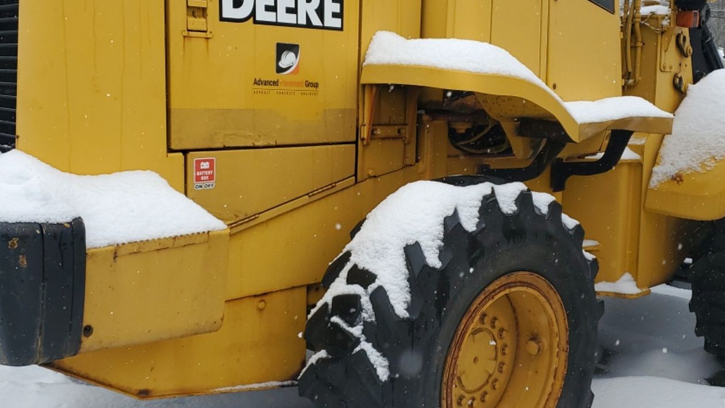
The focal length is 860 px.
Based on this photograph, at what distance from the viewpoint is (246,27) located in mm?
3100

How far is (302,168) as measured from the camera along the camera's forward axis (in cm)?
338

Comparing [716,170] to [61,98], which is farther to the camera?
[716,170]

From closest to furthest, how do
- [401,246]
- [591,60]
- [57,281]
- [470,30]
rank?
1. [57,281]
2. [401,246]
3. [470,30]
4. [591,60]

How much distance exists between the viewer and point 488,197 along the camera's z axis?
3.25 metres

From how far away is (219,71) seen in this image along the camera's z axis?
305 cm

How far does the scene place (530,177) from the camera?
4111 millimetres

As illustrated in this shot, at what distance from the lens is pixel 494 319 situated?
360 centimetres

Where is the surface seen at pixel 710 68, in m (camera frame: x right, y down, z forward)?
(2.36, -0.91, 5.79)

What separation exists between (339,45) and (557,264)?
4.13 ft

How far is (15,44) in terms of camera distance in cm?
281

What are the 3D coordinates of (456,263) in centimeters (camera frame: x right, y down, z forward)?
(33, 21, 309)

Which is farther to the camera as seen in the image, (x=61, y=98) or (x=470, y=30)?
(x=470, y=30)

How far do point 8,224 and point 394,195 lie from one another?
1384mm

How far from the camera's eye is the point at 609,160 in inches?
172

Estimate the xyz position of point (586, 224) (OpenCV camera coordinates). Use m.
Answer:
(1.24, 0.11, 4.77)

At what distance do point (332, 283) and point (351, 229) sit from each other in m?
0.48

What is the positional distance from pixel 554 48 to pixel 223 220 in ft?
6.07

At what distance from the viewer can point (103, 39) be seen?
2.76 metres

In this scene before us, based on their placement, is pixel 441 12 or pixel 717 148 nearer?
pixel 441 12

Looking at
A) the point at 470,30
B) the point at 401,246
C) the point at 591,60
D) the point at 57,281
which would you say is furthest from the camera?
the point at 591,60

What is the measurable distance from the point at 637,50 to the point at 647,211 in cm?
101

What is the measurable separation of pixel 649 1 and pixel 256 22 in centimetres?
323
